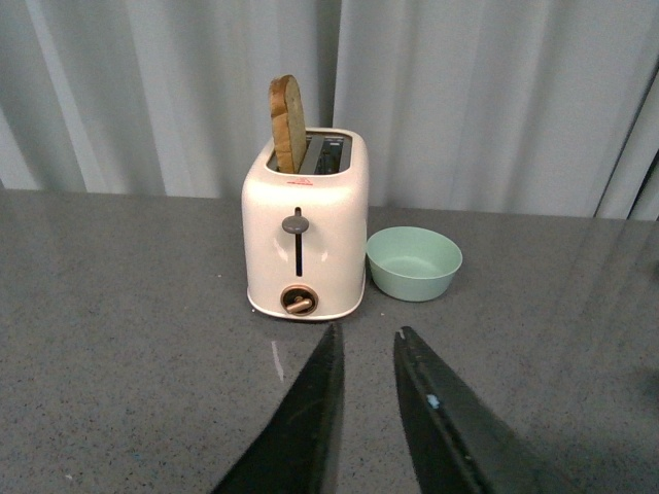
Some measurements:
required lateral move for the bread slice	left
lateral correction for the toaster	left
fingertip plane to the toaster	27 centimetres
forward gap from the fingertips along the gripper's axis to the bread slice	36 centimetres
